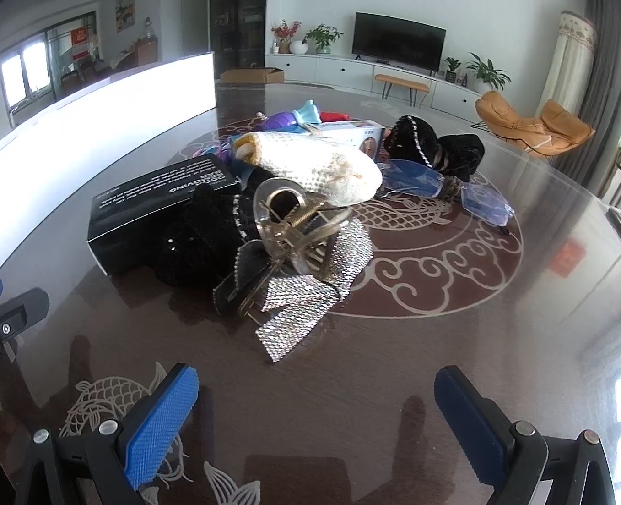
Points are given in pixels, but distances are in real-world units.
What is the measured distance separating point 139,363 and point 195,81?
1.328ft

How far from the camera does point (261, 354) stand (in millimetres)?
119

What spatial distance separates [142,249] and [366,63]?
2.827 meters

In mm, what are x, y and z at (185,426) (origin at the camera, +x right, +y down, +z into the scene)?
(-53, 70, 91)

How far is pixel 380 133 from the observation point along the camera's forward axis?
23.2cm

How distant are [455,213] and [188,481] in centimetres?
24.5

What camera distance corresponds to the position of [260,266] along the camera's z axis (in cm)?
11.7

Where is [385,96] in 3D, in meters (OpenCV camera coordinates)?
(0.708, -1.528, 2.352)

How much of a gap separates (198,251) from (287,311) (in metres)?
0.050

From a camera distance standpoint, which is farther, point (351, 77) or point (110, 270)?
point (351, 77)

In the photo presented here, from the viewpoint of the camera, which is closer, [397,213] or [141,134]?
[397,213]

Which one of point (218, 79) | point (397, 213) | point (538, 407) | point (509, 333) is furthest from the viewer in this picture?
point (218, 79)

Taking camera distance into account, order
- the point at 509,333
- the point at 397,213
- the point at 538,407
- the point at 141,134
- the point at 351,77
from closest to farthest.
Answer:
1. the point at 538,407
2. the point at 509,333
3. the point at 397,213
4. the point at 141,134
5. the point at 351,77

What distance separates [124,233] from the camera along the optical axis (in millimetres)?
132

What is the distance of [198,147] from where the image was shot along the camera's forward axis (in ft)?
0.915

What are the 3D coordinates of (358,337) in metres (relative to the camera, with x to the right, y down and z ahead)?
(0.022, 0.040, 0.126)

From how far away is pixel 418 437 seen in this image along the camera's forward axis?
0.300 ft

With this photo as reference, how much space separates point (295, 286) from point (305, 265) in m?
0.010

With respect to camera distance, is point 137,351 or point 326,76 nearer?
point 137,351

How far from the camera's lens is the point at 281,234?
4.40 inches

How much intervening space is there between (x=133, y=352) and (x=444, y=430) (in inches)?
5.94

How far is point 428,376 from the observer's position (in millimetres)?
112

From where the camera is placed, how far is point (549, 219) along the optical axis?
0.758 ft
